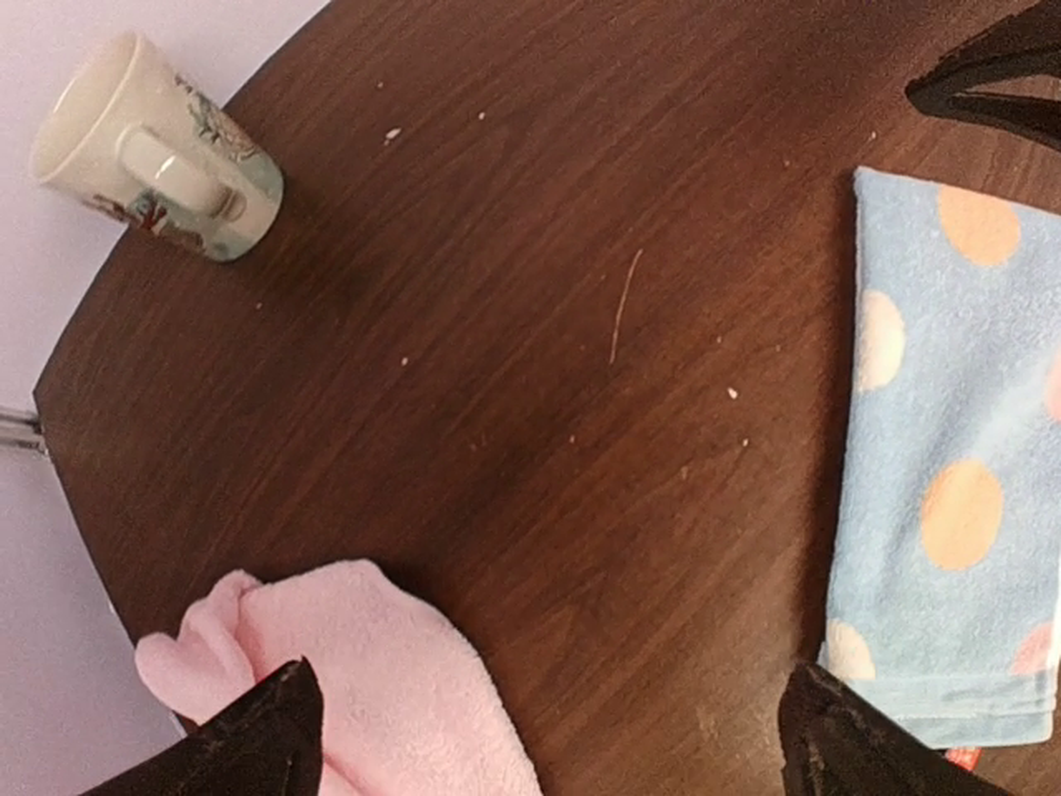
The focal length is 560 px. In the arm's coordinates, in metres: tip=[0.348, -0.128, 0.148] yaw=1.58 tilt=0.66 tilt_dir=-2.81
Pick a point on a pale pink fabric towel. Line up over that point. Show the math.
Pale pink fabric towel: at (418, 725)
Spot straight below the gripper: (629, 602)
Error right in the picture ≈ -0.091 m
Error up in the picture ≈ -0.060 m
Picture right, in the arm's axes = (cos(yaw), sin(yaw)) = (cos(1.58), sin(1.58)) = (-0.009, 1.000)
Picture up, in the arm's axes = (-sin(yaw), cos(yaw)) = (-1.000, -0.009)
Move = error right × picture right + error up × picture up = -0.091 × (-0.009, 1.000) + (-0.060) × (-1.000, -0.009) = (0.061, -0.090) m
Goal = tip + move = (0.348, -0.128) + (0.061, -0.090) = (0.409, -0.218) m
Distance to move = √(0.061² + (-0.090)²) = 0.109 m
Lined up already (within 0.02 m)? 0.109 ≥ 0.02, so no
